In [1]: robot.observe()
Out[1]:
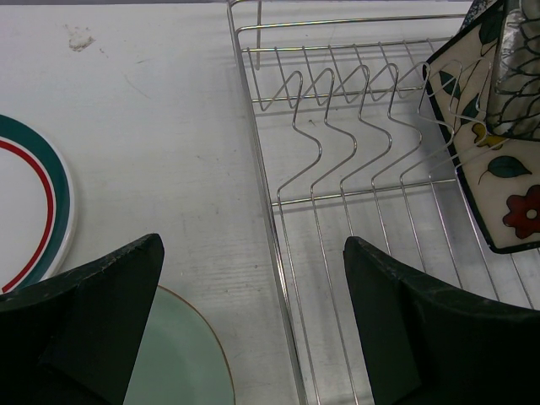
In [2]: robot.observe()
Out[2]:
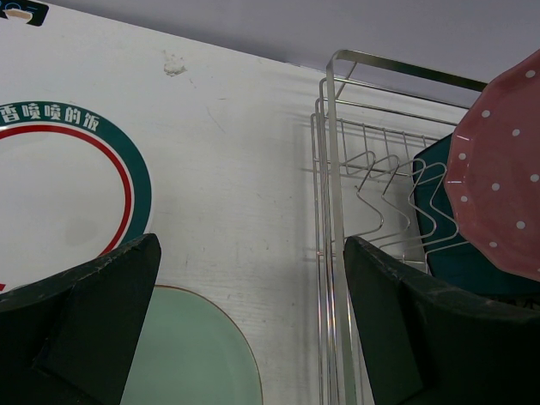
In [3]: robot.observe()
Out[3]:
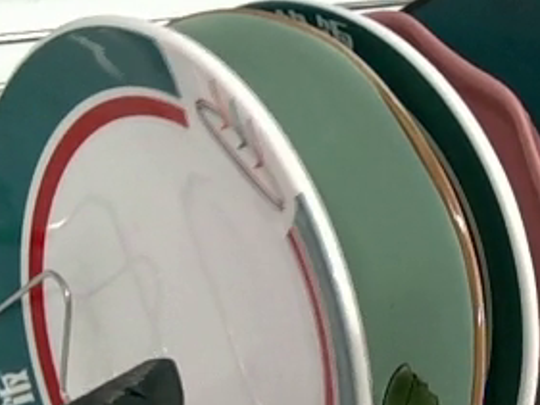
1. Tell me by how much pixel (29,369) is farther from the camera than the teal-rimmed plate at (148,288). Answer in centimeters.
5.6 cm
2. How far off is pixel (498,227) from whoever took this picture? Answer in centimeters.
19.4 cm
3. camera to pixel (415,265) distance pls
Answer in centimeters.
19.7 cm
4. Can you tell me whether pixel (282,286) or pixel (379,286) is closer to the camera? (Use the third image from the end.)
pixel (379,286)
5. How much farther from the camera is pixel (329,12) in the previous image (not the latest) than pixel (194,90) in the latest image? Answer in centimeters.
20.5 cm
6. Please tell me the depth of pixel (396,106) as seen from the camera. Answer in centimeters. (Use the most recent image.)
20.3 cm
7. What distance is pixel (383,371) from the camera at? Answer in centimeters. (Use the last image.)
20.4 cm
